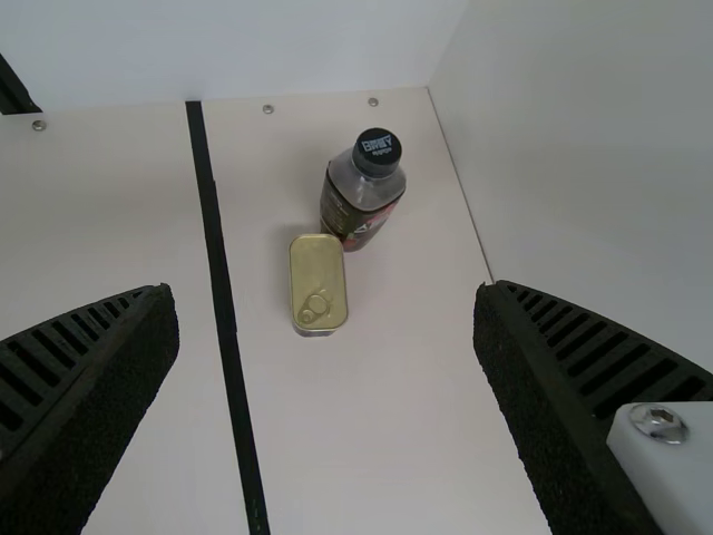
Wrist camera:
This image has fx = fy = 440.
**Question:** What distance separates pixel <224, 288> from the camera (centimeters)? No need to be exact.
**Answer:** Pixel <224, 288> sits about 47 centimeters away.

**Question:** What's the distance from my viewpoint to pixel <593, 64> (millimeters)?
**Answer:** About 349 millimeters.

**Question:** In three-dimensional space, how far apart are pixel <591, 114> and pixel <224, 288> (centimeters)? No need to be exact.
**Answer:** approx 38 centimeters

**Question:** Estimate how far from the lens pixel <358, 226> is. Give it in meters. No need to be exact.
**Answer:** The camera is 0.43 meters from pixel <358, 226>.

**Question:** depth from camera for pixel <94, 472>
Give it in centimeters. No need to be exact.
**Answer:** About 8 centimeters.

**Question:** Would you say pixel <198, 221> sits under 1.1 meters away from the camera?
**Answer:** Yes.

